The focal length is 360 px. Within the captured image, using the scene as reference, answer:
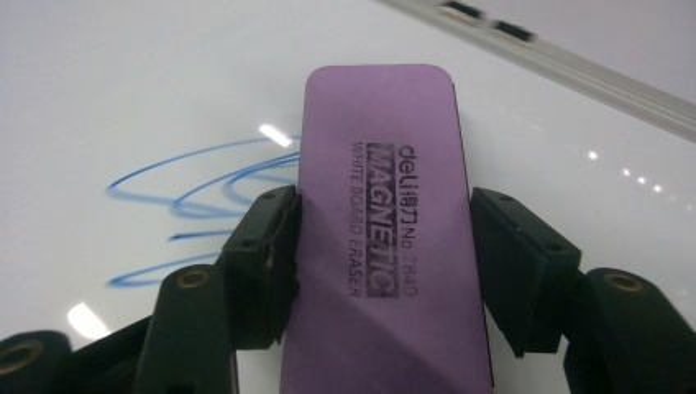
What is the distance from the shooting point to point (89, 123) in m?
0.151

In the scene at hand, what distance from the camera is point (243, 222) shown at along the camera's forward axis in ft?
0.255

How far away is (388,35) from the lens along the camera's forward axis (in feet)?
0.544

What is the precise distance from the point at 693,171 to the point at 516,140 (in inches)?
2.58

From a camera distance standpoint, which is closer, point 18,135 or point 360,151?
point 360,151

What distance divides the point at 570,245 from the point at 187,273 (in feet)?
0.236

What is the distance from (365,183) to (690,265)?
4.67 inches

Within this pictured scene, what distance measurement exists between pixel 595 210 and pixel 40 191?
8.32 inches

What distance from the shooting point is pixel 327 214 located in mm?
91

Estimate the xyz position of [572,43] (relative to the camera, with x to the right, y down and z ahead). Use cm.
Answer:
(10.9, -7.4, 17.1)

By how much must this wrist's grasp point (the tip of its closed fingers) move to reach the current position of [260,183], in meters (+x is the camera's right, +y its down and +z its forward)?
(-0.042, -0.012, 0.025)

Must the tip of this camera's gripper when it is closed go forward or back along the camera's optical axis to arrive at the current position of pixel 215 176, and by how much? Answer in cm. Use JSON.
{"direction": "forward", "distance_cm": 2.7}

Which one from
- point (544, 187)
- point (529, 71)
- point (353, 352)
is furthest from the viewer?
point (529, 71)

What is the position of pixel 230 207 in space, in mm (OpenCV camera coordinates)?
(-44, 4, 134)

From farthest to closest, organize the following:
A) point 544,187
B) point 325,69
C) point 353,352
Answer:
point 544,187
point 325,69
point 353,352

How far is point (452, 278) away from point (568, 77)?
0.397ft

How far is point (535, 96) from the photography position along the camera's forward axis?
15.0 centimetres

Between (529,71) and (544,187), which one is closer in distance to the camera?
(544,187)

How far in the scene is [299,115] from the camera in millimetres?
149

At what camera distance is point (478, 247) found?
0.087 m

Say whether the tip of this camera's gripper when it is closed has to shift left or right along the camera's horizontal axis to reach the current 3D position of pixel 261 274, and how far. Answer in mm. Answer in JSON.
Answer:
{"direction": "left", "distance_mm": 25}

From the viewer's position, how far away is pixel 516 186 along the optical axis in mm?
134

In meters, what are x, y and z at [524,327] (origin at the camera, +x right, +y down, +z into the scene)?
(0.035, 0.026, 0.071)

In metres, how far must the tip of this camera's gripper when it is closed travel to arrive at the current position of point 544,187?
0.069

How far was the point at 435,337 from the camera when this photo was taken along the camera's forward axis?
7.9 cm

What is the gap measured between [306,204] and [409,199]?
0.027 meters

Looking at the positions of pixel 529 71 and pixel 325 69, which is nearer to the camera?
pixel 325 69
